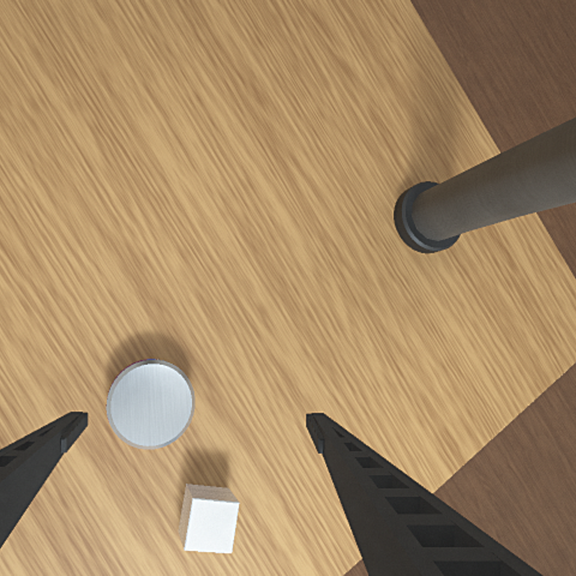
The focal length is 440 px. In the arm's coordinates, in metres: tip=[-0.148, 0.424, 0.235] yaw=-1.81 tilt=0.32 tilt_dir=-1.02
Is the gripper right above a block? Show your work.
Block: pixel (208, 519)
Going straight down, the gripper lands at: (150, 373)
Error right in the picture ≈ 0.057 m
Error up in the picture ≈ -0.133 m
Picture right, in the arm's axes = (cos(yaw), sin(yaw)) = (cos(-1.81), sin(-1.81)) = (-0.237, -0.972)
Picture up, in the arm's axes = (-sin(yaw), cos(yaw)) = (0.972, -0.237)
Move = error right × picture right + error up × picture up = 0.057 × (-0.237, -0.972) + (-0.133) × (0.972, -0.237) = (-0.143, -0.024) m
Goal = tip + move = (-0.148, 0.424) + (-0.143, -0.024) = (-0.291, 0.400) m
Distance to move = √((-0.143)² + (-0.024)²) = 0.145 m
Lined up (within 0.02 m)? 0.145 ≥ 0.02, so no
